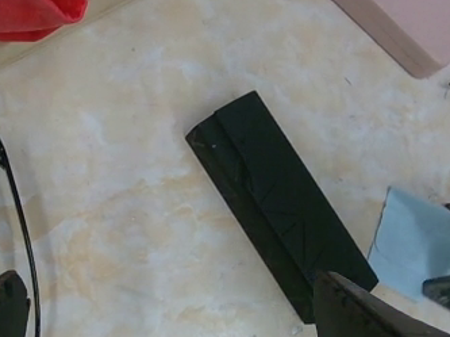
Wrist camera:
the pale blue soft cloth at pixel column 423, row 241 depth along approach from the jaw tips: 17.9 centimetres
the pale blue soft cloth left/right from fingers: 20.4 centimetres to the right
